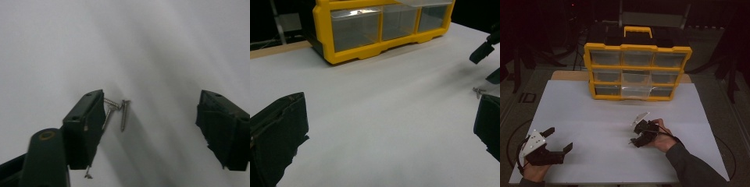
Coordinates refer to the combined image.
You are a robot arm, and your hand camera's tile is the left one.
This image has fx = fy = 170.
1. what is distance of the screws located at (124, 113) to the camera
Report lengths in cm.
13.5 centimetres
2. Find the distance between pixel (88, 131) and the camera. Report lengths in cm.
7.4 centimetres
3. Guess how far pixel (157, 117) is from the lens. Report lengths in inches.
5.4 inches
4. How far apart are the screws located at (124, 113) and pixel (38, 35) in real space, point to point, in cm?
9.6 centimetres
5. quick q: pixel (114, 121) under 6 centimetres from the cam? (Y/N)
N
